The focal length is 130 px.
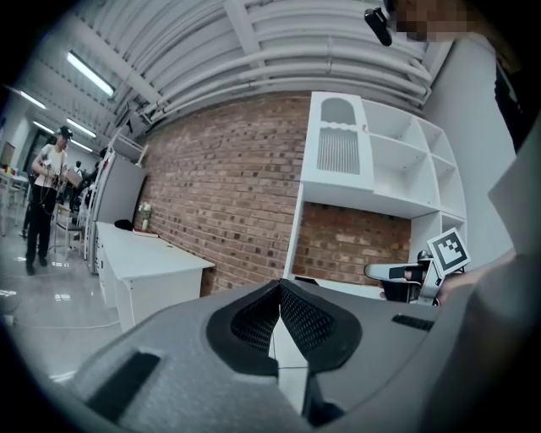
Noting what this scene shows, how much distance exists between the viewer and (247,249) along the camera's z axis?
31.97 inches

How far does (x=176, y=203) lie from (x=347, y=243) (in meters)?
1.439

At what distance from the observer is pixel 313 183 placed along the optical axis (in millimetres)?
489

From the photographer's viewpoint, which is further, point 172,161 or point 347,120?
point 172,161

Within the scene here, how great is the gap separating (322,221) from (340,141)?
446 mm

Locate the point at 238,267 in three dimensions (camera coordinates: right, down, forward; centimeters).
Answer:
(-23.6, 34.3, 80.0)

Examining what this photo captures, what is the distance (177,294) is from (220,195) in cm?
72.0

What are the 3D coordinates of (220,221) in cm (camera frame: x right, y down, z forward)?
(-39.7, 3.7, 89.6)

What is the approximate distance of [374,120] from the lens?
0.603 m

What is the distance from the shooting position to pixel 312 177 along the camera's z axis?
0.479m

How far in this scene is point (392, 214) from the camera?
57.8 cm

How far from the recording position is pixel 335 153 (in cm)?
48.0

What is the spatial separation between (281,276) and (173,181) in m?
1.382

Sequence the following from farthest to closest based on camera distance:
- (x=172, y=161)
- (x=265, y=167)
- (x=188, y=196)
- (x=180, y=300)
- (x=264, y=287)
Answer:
(x=172, y=161) > (x=188, y=196) > (x=265, y=167) > (x=180, y=300) > (x=264, y=287)

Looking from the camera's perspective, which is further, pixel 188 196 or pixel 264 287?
pixel 188 196

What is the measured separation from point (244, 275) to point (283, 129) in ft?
3.734

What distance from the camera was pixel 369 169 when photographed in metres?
0.430

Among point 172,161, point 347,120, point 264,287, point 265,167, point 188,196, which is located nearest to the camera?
point 264,287

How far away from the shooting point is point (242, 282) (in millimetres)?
775

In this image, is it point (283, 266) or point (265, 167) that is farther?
point (265, 167)

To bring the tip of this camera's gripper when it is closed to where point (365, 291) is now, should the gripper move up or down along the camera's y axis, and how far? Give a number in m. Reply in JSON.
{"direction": "down", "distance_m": 0.351}

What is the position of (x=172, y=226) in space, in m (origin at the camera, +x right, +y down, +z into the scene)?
(-0.943, 0.094, 1.007)

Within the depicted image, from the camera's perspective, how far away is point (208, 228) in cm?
90.7

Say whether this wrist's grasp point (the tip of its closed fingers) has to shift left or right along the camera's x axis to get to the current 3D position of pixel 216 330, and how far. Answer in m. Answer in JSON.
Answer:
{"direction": "left", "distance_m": 0.034}

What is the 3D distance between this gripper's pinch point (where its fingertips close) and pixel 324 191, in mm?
501

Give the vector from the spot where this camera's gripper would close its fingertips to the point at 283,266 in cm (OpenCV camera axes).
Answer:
(4.8, 25.4, 63.3)

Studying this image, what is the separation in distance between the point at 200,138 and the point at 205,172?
0.521m
